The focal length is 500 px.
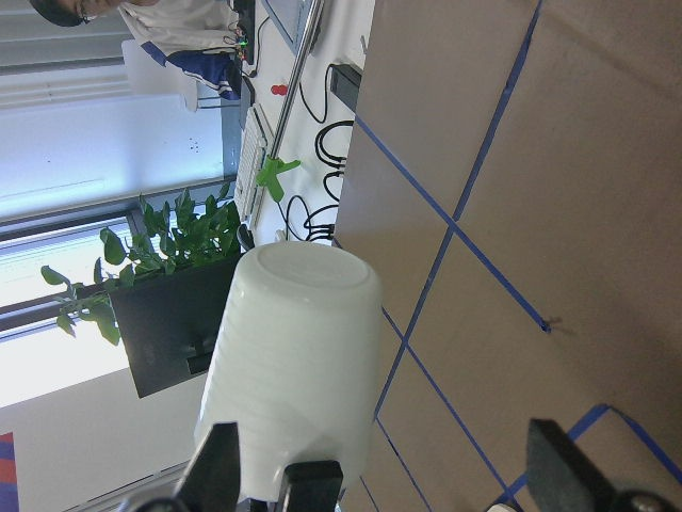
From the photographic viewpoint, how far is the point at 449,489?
0.74 m

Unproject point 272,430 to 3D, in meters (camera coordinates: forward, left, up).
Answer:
(0.181, 0.026, -0.064)

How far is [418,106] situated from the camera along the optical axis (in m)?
0.58

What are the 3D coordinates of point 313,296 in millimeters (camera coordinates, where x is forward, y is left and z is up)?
(177, 11, -14)

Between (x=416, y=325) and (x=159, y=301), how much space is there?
57.0 cm

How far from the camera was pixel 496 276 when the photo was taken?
1.751 ft

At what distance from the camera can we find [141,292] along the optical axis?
3.186ft

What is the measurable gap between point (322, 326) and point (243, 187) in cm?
134.6

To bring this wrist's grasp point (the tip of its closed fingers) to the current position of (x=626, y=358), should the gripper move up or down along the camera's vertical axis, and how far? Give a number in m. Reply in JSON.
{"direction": "down", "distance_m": 0.029}

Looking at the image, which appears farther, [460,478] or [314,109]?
[314,109]

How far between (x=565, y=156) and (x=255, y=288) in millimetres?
341

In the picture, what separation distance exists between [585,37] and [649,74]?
0.06 m

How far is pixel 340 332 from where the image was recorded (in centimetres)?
17.9

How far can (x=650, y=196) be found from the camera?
0.36 m

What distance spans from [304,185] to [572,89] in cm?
77.7

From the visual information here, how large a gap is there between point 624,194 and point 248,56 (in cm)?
103.2

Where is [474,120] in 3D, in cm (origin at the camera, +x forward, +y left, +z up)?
(50.4, -13.4, 13.8)

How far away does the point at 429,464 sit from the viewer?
2.546ft

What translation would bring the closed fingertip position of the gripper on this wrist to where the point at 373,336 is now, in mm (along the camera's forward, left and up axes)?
(33, 0, 26)

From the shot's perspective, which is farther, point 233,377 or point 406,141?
point 406,141

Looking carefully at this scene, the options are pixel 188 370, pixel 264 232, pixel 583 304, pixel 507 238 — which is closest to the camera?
pixel 583 304

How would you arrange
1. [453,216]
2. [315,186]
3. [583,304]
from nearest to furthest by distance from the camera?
[583,304] → [453,216] → [315,186]

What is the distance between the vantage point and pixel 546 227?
1.504ft

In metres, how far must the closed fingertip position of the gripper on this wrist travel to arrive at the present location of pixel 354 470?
0.05

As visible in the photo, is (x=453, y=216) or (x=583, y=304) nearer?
(x=583, y=304)

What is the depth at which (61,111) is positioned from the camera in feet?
10.65

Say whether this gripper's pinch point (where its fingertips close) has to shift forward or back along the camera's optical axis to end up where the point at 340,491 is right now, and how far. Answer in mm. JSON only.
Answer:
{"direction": "forward", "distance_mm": 25}
